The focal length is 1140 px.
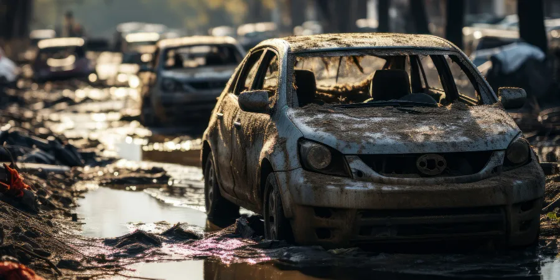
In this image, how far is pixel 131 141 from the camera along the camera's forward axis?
18.2 m

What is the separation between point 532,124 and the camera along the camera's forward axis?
16281 millimetres

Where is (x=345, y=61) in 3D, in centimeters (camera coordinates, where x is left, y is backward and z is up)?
(-50, -880, 61)

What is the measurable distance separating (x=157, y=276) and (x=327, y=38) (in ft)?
8.18

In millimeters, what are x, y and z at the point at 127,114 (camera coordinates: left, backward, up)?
(3160, -23703, 523)

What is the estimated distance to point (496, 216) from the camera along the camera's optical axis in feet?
23.2

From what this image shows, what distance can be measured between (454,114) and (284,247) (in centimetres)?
154

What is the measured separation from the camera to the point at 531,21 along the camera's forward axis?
2241cm

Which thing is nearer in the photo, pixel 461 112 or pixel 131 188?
pixel 461 112

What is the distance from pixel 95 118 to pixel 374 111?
1632 cm

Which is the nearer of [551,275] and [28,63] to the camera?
[551,275]

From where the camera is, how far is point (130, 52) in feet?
188

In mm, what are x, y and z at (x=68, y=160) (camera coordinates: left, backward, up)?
(2692, -14500, -257)

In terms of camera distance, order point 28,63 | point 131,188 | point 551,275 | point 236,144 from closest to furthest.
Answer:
1. point 551,275
2. point 236,144
3. point 131,188
4. point 28,63

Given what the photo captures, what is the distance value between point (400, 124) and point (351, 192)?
794 mm

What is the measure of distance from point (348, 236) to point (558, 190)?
9.81 feet

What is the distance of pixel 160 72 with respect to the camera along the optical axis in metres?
20.0

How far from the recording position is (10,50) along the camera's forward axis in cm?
4984

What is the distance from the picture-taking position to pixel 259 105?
7.99 m

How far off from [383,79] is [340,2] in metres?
45.9

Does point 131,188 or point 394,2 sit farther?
point 394,2

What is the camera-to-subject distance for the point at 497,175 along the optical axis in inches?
281

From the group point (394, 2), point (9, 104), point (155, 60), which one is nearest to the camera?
point (155, 60)
